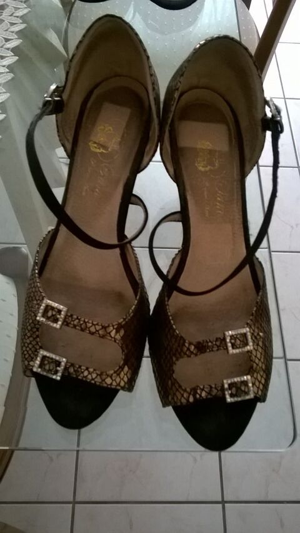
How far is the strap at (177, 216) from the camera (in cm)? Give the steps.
Edges: (283, 125), (153, 269)
Actual span ≈ 12.2 cm
Apparent span = √((283 - 153)² + (269 - 125)²) = 194 px
Focal length ≈ 440 px
Distance from the camera = focal length × actual span / apparent span = 440 × 12.2 / 194 = 27.7 cm
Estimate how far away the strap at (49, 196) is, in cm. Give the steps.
Edges: (35, 114), (130, 243)
Actual span ≈ 10.2 cm
Apparent span = √((130 - 35)² + (243 - 114)²) = 160 px
Distance from the camera = focal length × actual span / apparent span = 440 × 10.2 / 160 = 28.1 cm
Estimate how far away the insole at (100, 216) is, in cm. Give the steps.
Edges: (108, 81), (95, 369)
Actual span ≈ 20.2 cm
Apparent span = √((108 - 95)² + (369 - 81)²) = 288 px
Distance from the camera = focal length × actual span / apparent span = 440 × 20.2 / 288 = 30.9 cm
